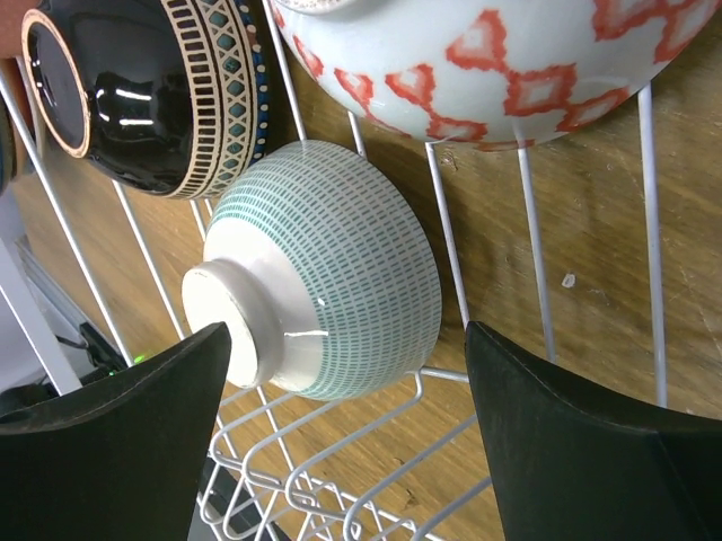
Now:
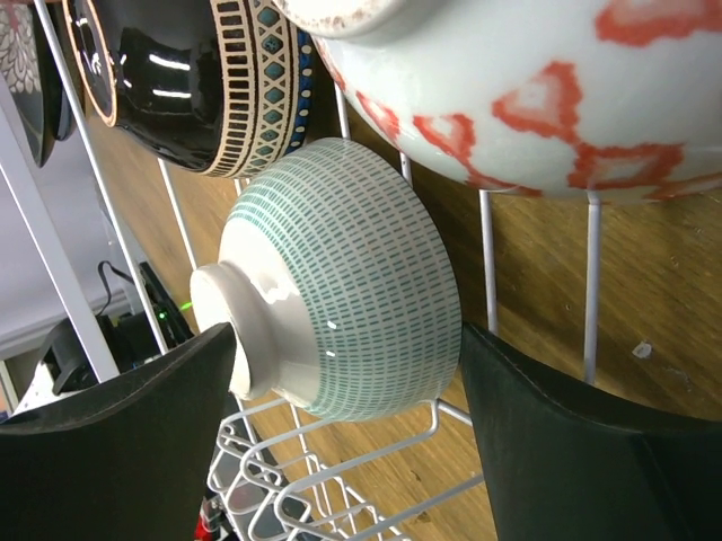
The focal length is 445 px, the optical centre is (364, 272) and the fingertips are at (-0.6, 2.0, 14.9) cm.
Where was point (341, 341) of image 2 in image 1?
[341, 315]
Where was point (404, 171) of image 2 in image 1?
[361, 154]
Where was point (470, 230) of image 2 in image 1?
[424, 196]
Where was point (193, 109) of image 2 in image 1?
[156, 135]
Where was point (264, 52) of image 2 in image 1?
[225, 72]
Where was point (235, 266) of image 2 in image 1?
[230, 260]
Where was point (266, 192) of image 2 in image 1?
[249, 190]
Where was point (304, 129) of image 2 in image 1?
[264, 140]
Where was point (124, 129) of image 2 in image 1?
[92, 158]
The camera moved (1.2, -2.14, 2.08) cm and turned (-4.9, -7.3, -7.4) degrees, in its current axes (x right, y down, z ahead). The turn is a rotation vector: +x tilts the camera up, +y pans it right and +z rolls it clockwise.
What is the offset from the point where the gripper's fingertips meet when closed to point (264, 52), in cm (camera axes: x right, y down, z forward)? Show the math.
Match in image 1: (225, 72)
Lens distortion: small
Corrected for the turn = (225, 72) rotated by (4.9, 7.3, 7.4) degrees = (310, 18)
Disparity in x = 310 - 264 = 46 px
Pixels from centre = 310 - 364 = -54 px
Depth = (focal length * move right - pixels from centre * move ahead) / disparity = (445 * 1.2 - (-54) * 2.08) / 46 = (534 - (-112.32)) / 46 = 646.32 / 46 = 14.1 cm
Right of the camera = (x - centre x) * depth / focal length = (264 - 364) * 14.1 / 445 = -3.2 cm
Down from the camera = (y - centre y) * depth / focal length = (52 - 272) * 14.1 / 445 = -7.0 cm
Offset = (right, down, depth) - fingertips = (-3.2, -7.0, 14.1) - (-0.6, 2.0, 14.9) = (-2.6, -9.0, -0.8) cm
If I closed now, would that point be between the fingertips? no
